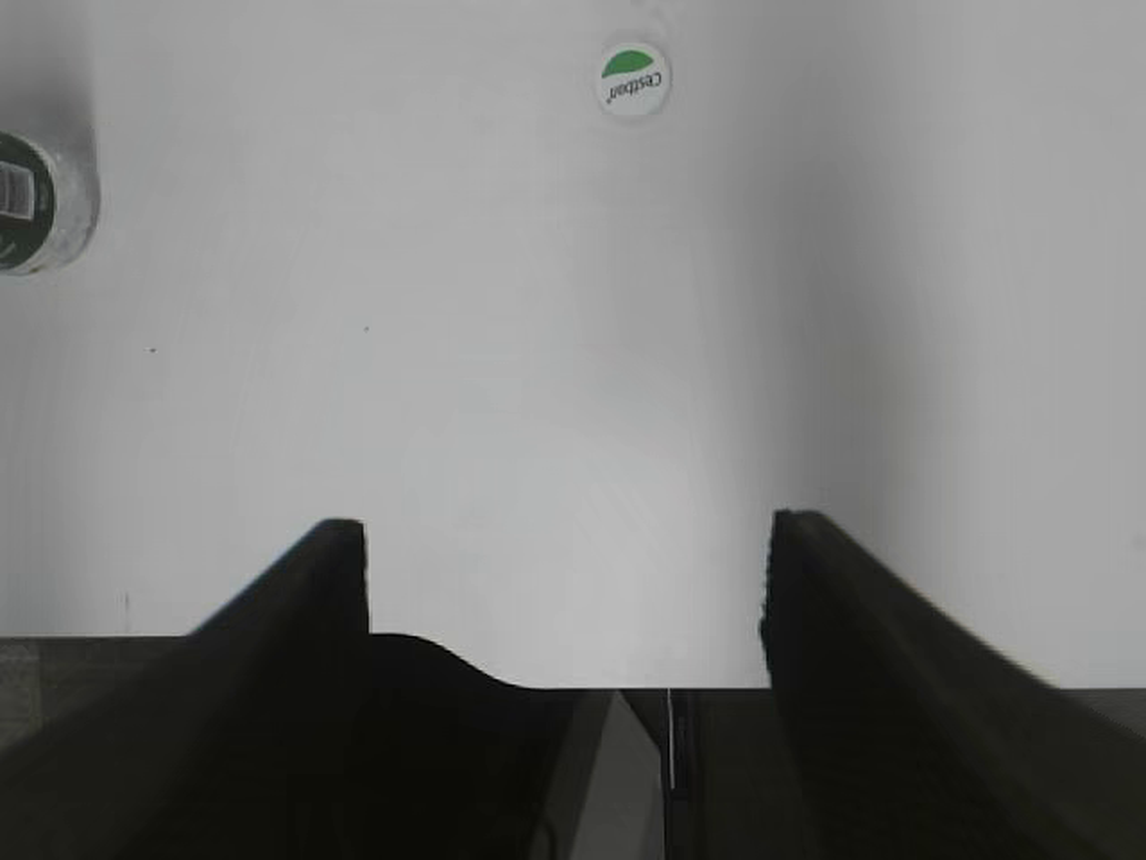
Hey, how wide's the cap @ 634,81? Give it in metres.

0.029 m.

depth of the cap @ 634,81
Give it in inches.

13.9 in.

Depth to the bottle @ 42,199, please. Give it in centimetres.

35.7 cm.

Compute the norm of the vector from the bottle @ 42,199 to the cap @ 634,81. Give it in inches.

9.6 in.

